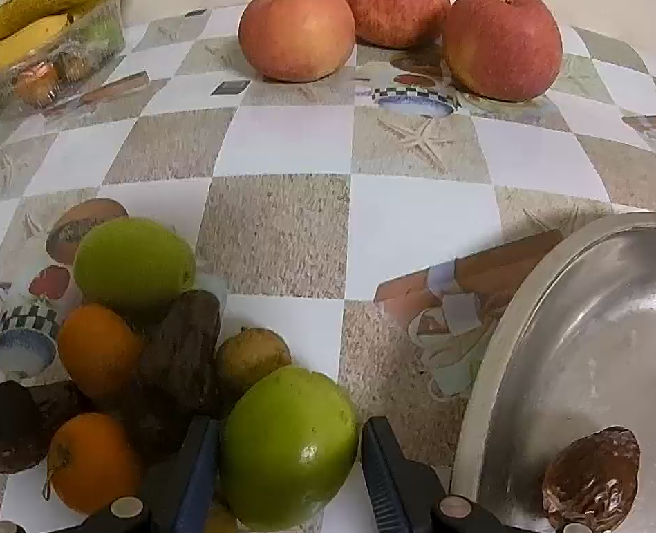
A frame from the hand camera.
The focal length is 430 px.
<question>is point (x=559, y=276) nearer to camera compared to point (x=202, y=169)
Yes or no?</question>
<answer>yes</answer>
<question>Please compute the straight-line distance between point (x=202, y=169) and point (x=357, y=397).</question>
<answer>Approximately 13.1 cm.</answer>
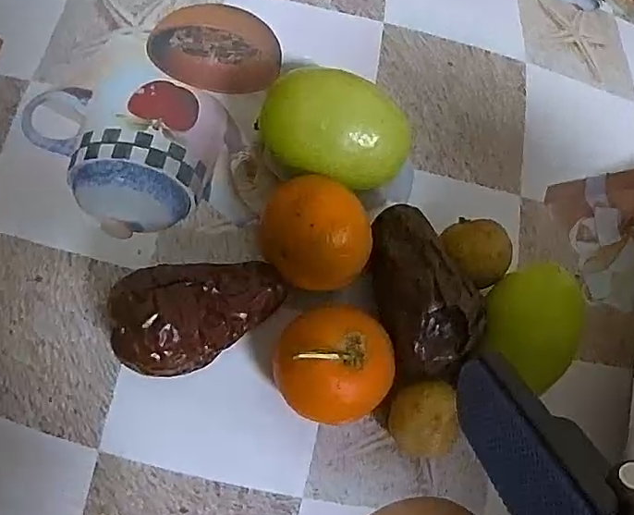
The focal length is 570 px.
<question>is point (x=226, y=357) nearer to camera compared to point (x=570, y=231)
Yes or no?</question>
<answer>yes</answer>
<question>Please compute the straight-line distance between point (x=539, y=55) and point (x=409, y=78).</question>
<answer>Approximately 6.7 cm.</answer>
